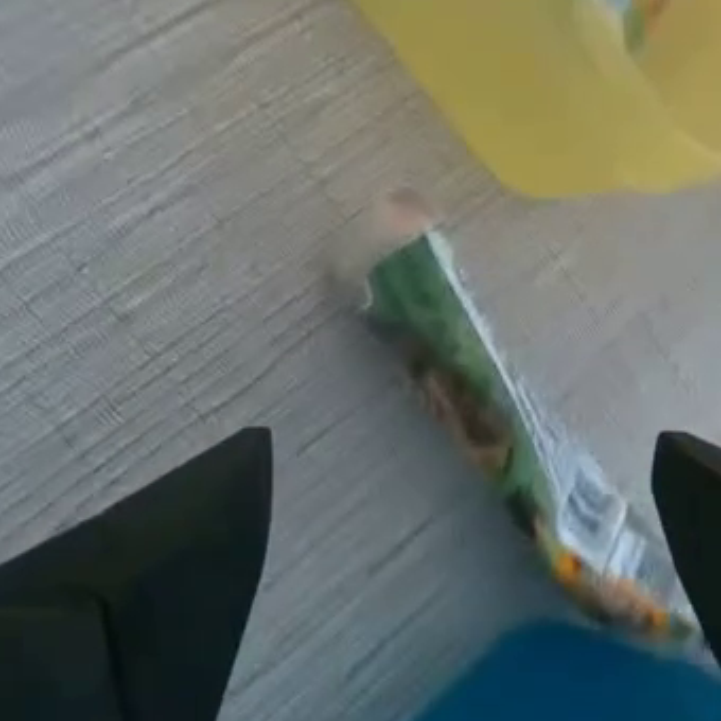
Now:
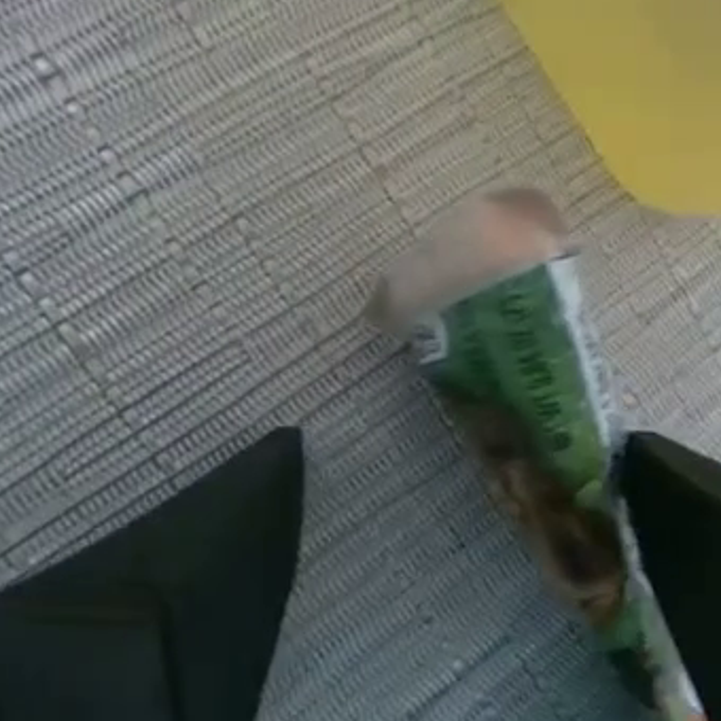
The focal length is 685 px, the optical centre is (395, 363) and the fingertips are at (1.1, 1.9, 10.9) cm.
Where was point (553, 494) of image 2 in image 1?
[452, 386]
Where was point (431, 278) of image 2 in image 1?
[360, 253]
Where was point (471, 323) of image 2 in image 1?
[385, 279]
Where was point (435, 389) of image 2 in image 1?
[368, 326]
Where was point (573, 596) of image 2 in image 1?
[476, 457]
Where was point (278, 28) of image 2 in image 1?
[245, 89]
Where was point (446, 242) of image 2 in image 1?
[369, 228]
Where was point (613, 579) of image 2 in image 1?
[505, 443]
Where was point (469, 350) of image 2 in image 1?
[386, 297]
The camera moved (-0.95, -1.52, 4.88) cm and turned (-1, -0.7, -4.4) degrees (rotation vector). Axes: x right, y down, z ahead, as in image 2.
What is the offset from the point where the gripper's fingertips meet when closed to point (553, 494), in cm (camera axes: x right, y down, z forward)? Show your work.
Same point in image 1: (452, 386)
Lens distortion: small
Corrected for the turn = (452, 386) rotated by (1, 0.7, 4.4) degrees = (459, 379)
Shift in y = 379 − 494 = -115 px
Pixels from centre = 379 − 363 = 16 px
Depth = (focal length × move down − pixels from centre × move ahead) / shift = (685 × (-1.52) − 16 × 4.88) / (-115) = (-1041.2 − 78.08) / (-115) = -1119.28 / (-115) = 9.7 cm
Right of the camera = (x − centre x) × depth / focal length = (553 − 395) × 9.7 / 685 = 2.2 cm
Down from the camera = (y − centre y) × depth / focal length = (494 − 363) × 9.7 / 685 = 1.9 cm
From the fingertips = (right, down, depth) − fingertips = (2.2, 1.9, 9.7) − (1.1, 1.9, 10.9) = (1.1, 0.0, -1.2) cm
Between the fingers? yes
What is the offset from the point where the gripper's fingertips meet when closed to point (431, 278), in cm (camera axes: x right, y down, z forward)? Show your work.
Same point in image 1: (360, 253)
Lens distortion: small
Corrected for the turn = (360, 253) rotated by (1, 0.7, 4.4) degrees = (377, 239)
Shift in x = 377 − 431 = -54 px
Pixels from centre = 377 − 395 = -18 px
Depth = (focal length × move right − pixels from centre × move ahead) / shift = (685 × (-0.95) − (-18) × 4.88) / (-54) = (-650.75 − (-87.84)) / (-54) = -562.91 / (-54) = 10.4 cm
Right of the camera = (x − centre x) × depth / focal length = (431 − 395) × 10.4 / 685 = 0.5 cm
Down from the camera = (y − centre y) × depth / focal length = (278 − 363) × 10.4 / 685 = -1.3 cm
From the fingertips = (right, down, depth) − fingertips = (0.5, -1.3, 10.4) − (1.1, 1.9, 10.9) = (-0.6, -3.2, -0.5) cm
Between the fingers? no
